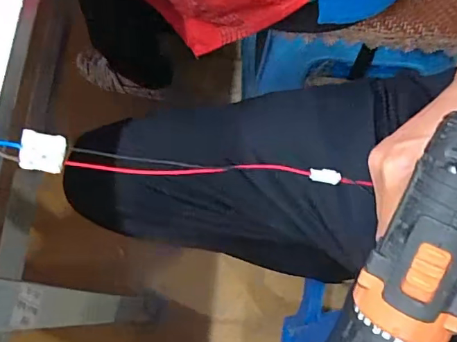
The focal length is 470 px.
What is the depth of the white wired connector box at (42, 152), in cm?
29.5
